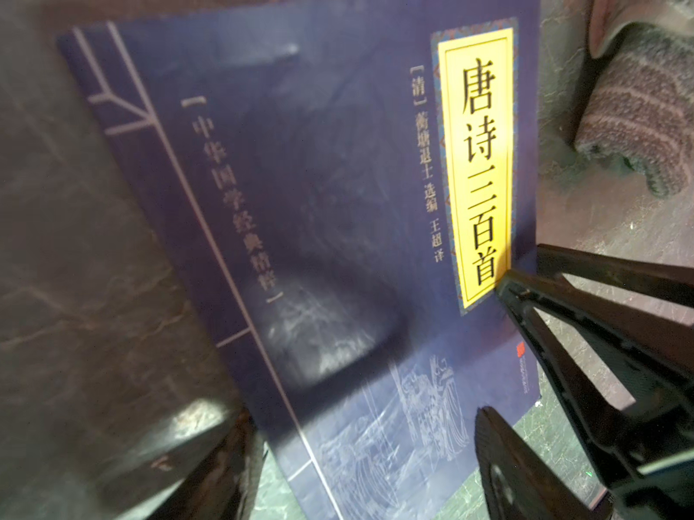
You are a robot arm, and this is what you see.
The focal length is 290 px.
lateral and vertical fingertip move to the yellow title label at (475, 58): Right: 1.3 in, up: 3.9 in.
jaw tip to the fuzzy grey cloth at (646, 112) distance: 6.8 in.
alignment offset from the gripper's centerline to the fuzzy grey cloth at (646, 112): Right: 5.0 in, up: 3.3 in.
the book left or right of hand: Left.
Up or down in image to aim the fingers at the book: Up.
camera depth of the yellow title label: 3.7 in.
